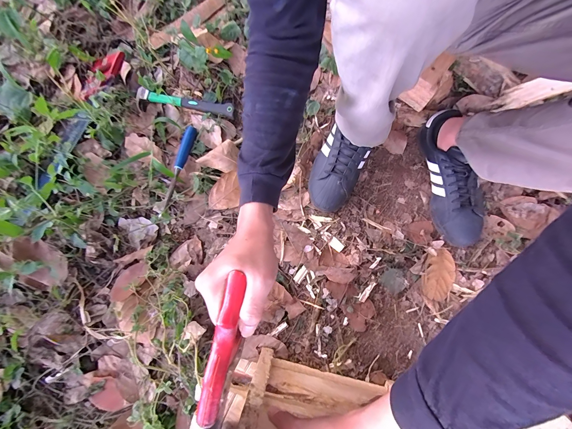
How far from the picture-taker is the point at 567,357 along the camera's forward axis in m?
0.152

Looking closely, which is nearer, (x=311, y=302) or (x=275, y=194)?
(x=275, y=194)

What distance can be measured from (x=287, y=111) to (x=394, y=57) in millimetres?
144

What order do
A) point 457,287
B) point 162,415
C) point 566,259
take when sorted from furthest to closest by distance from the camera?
point 457,287
point 162,415
point 566,259

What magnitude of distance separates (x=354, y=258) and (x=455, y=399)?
35.1cm

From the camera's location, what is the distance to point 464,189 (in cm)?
50.8

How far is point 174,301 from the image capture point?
479mm

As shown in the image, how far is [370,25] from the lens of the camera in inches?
7.03

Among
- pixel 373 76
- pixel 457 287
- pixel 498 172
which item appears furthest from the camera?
pixel 457 287

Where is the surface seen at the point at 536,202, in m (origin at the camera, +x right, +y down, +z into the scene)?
(0.513, -0.025, 0.536)

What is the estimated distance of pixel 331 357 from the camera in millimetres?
511

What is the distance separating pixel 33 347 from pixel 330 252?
0.623 metres

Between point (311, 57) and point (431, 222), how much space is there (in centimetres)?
42.8

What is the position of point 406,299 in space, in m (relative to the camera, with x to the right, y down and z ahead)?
(0.247, 0.176, 0.538)

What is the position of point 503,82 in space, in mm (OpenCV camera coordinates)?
(481, -291, 579)

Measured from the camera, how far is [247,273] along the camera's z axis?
0.253 metres

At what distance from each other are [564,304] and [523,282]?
1.13 inches

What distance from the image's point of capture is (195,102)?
60.9 cm

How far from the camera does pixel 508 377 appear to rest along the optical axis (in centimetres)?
17.1

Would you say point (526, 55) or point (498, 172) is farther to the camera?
point (498, 172)

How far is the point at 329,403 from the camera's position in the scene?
402mm

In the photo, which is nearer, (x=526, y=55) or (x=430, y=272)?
(x=526, y=55)

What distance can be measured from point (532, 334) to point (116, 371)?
658 mm
